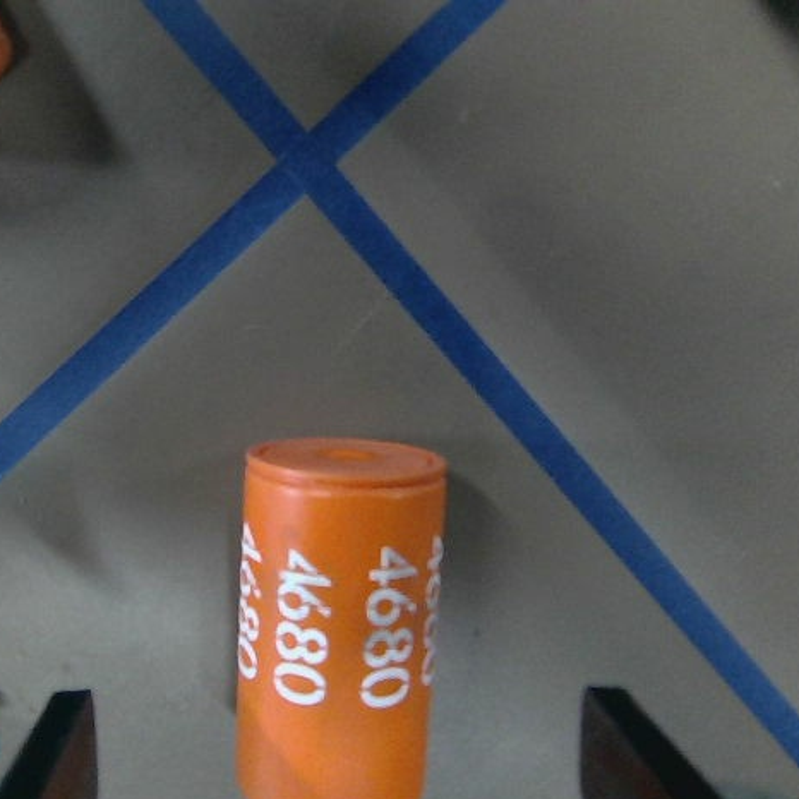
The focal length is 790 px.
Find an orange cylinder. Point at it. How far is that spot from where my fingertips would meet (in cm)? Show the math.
Where the fingertips would meet: pixel (341, 699), depth ≈ 16.0 cm
Orange cylinder: pixel (342, 547), depth ≈ 16.2 cm
Ahead = object depth - fingertip depth = 16.2 - 16.0 = 0.2 cm
Right of the fingertips ≈ 0.0 cm
Down from the fingertips ≈ -3.0 cm
Distance = √(ahead² + right² + down²) = √(0.2² + 0.0² + (-3.0)²) = 3.0 cm
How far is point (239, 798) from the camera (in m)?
0.216
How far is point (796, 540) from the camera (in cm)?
22.2
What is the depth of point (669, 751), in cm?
12.1
